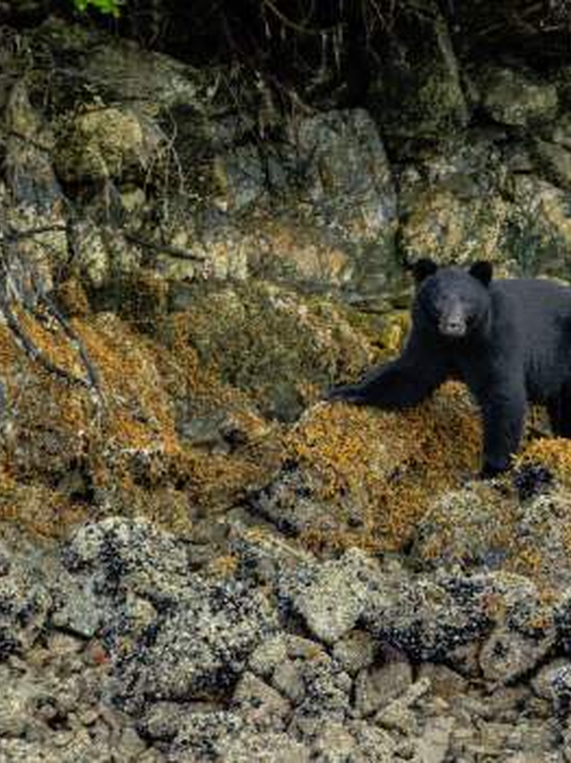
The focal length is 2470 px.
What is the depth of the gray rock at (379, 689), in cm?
842.2
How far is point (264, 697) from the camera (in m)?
8.055
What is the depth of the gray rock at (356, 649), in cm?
857.8
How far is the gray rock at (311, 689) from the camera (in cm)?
822.7
